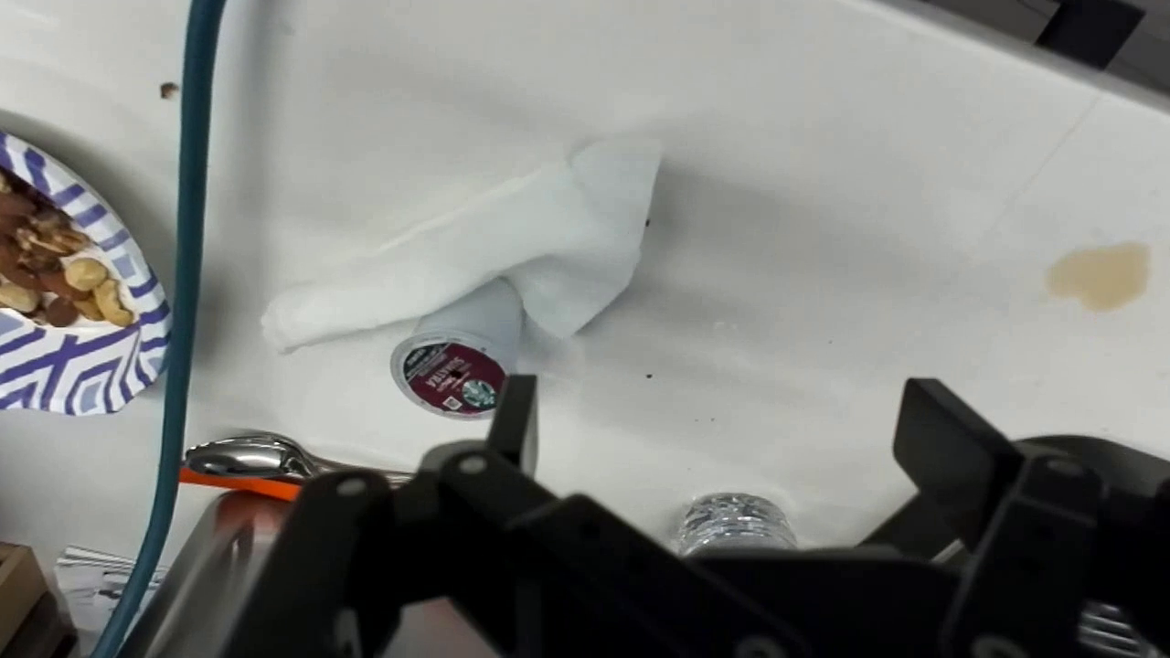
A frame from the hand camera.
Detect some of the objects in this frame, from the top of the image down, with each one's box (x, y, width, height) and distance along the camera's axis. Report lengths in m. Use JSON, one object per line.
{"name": "blue patterned paper plate", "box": [0, 132, 171, 283], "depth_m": 0.302}
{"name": "white paper napkin", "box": [261, 139, 400, 212], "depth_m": 0.225}
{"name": "mixed nuts", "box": [0, 169, 134, 158], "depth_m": 0.291}
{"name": "silver metal spoon", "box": [185, 431, 228, 55], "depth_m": 0.354}
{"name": "orange plastic object", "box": [179, 467, 122, 35], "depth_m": 0.378}
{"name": "clear plastic bottle", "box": [677, 493, 120, 64], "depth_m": 0.355}
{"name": "brown cardboard box", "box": [0, 543, 48, 108], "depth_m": 0.445}

